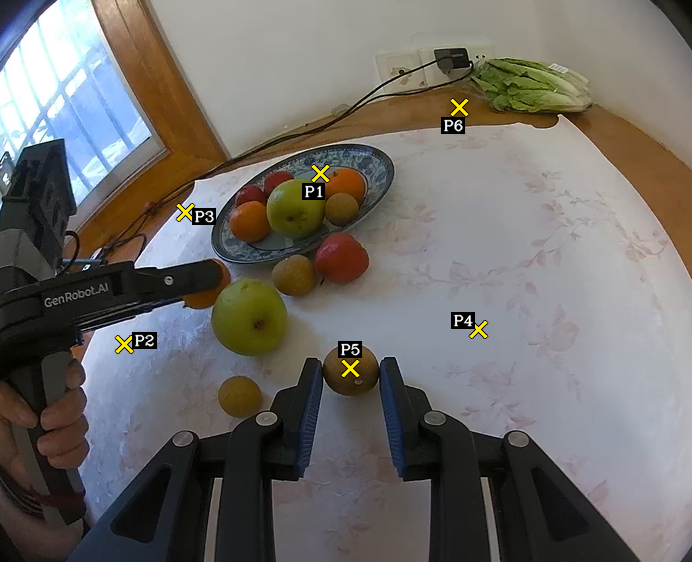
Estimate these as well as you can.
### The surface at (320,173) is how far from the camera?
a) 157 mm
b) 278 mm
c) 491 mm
b

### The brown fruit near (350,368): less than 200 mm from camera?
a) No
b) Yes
b

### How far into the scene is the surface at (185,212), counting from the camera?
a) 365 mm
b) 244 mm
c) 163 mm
a

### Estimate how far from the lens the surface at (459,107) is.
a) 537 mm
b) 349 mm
b

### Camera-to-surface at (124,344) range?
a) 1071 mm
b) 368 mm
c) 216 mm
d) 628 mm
c

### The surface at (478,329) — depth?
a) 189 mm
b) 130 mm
b

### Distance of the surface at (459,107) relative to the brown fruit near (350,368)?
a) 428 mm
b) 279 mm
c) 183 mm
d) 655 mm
a

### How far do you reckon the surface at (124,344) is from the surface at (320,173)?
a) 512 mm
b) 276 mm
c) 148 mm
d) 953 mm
b

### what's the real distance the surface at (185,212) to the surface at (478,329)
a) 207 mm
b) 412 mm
b

